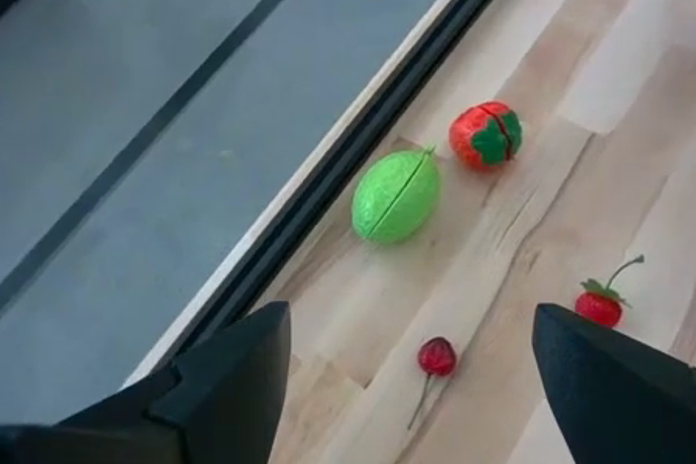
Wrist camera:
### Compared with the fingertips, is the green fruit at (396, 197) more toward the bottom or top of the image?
Top

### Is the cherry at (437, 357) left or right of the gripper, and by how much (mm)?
29 right

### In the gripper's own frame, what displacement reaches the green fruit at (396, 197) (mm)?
7 right; 29 down; 205 forward

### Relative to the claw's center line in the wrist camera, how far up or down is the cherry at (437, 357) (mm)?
109 down

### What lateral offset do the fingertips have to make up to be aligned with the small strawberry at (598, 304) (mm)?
119 right

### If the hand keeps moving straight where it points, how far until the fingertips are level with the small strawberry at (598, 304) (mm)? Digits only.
155

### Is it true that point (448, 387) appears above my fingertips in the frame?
Nope

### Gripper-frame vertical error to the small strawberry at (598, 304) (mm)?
77 down

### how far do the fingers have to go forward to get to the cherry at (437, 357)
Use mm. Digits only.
152

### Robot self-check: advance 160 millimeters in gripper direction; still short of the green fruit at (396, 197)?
Yep

